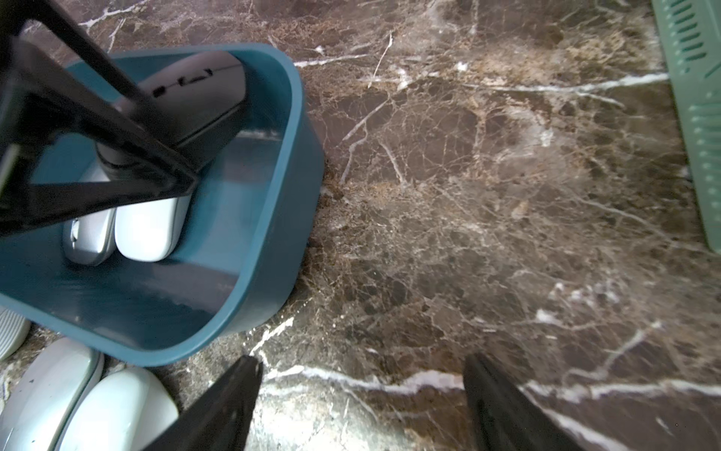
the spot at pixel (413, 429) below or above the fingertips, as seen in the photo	below
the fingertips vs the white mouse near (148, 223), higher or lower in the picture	lower
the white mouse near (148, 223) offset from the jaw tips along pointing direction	11 centimeters
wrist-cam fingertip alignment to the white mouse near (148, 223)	16 centimeters left, then 1 centimeter up
